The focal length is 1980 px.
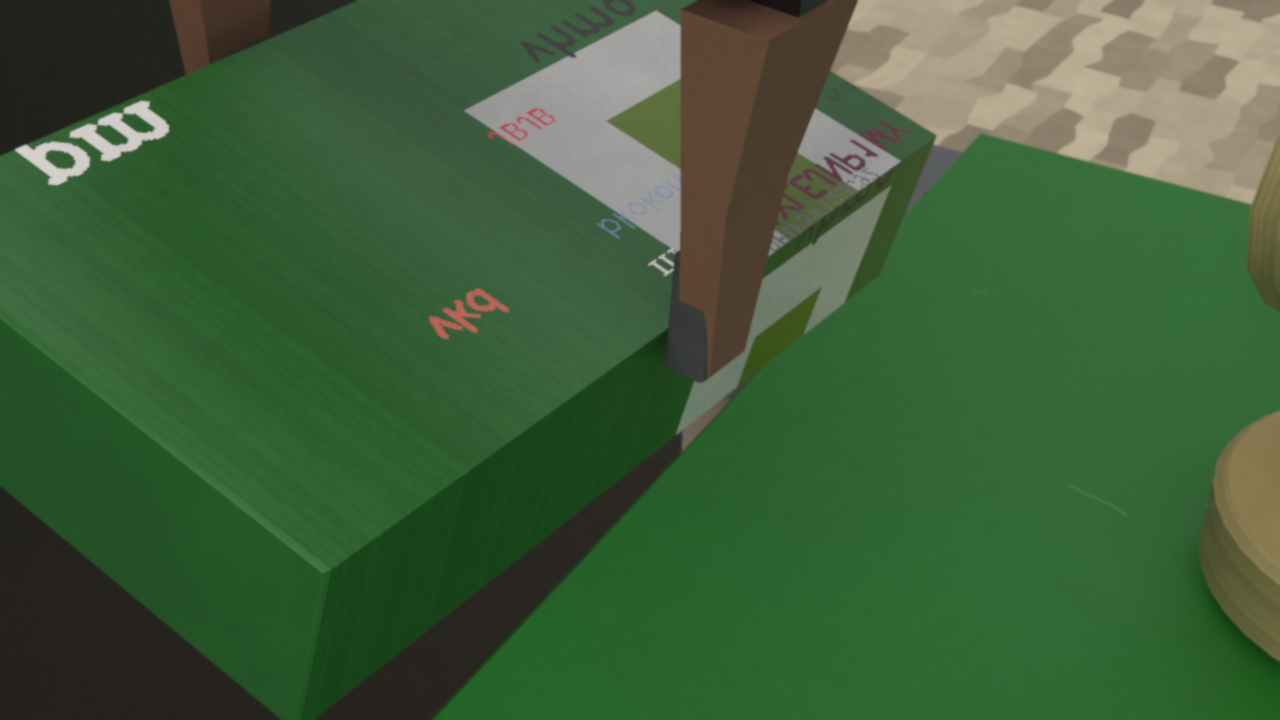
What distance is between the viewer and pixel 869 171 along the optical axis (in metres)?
0.37

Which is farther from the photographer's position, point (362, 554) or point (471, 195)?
point (471, 195)

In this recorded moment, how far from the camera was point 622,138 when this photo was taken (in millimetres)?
361

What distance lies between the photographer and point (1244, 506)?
0.65 m

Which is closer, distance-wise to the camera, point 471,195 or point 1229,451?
point 471,195

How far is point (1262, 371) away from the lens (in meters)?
0.78

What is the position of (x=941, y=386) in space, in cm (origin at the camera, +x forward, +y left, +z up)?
(76.9, -11.7, -1.0)

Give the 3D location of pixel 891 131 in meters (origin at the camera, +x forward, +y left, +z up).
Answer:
(0.384, -0.049, 0.044)

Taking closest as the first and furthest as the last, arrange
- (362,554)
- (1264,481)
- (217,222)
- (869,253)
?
1. (362,554)
2. (217,222)
3. (869,253)
4. (1264,481)

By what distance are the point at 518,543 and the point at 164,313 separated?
68 mm

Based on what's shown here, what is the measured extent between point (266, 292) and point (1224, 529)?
0.43 m

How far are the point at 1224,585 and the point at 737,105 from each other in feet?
1.39

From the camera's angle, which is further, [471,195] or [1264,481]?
[1264,481]

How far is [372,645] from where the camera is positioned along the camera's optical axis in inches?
11.67

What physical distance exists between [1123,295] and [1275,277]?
0.21 meters

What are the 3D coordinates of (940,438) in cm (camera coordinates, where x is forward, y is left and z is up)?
(74.0, -11.2, -2.9)

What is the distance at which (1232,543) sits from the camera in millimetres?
646

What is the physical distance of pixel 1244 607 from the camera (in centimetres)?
64.5

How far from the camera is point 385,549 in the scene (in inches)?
11.02

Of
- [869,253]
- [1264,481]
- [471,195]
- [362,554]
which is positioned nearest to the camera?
[362,554]

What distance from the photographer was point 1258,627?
64.0cm

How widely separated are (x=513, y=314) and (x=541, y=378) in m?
0.01

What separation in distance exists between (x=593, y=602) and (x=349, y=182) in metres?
0.34
